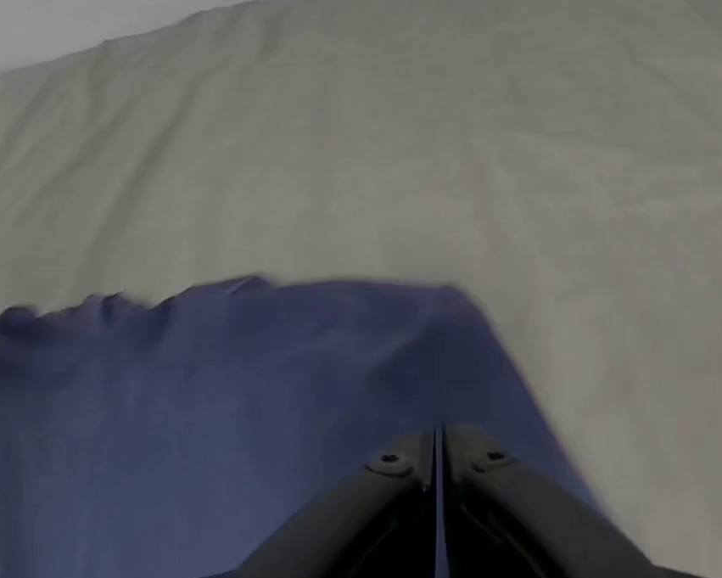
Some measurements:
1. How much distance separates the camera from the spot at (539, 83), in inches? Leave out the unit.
13.5
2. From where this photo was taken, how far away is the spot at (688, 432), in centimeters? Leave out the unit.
16.0
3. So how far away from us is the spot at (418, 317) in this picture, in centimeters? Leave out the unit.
21.2
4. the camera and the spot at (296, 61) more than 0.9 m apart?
no
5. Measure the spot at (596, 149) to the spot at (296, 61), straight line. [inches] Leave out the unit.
12.0
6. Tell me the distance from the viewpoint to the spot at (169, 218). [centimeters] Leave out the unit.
30.2
